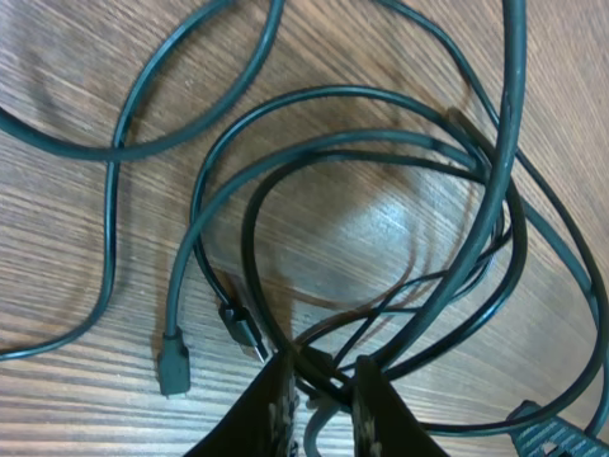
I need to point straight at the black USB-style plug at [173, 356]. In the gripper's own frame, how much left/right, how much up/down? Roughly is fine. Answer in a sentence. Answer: Aligning the claw with the black USB-style plug at [173, 356] in the tool frame takes 0.06m left and 0.05m down.
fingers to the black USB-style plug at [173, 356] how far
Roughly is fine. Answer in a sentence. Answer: The straight-line distance between the gripper tips and the black USB-style plug at [173, 356] is 0.09m.
